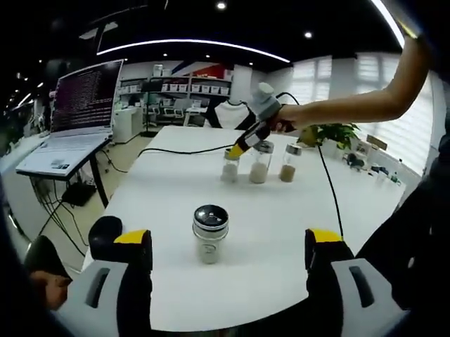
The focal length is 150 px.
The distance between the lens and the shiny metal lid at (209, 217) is 17.1 centimeters.
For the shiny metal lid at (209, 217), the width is 4.1 centimeters.
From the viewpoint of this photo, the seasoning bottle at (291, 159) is 44.9 centimeters away.
